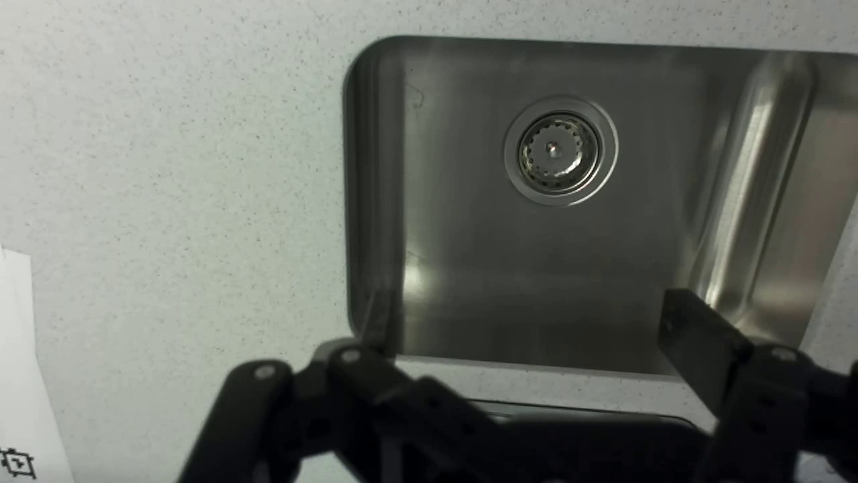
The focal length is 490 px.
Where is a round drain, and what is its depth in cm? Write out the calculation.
Position in the image: (561, 135)
Edge pixels: (505, 151), (617, 151)
Size in the image = 617 - 505 = 112 px
Physical size ≈ 11.7 cm
Depth = focal length * physical size / size in the image = 490 * 11.7 / 112 = 51.2 cm
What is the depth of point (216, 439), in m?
0.089
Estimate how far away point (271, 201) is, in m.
0.391
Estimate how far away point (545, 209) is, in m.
0.542
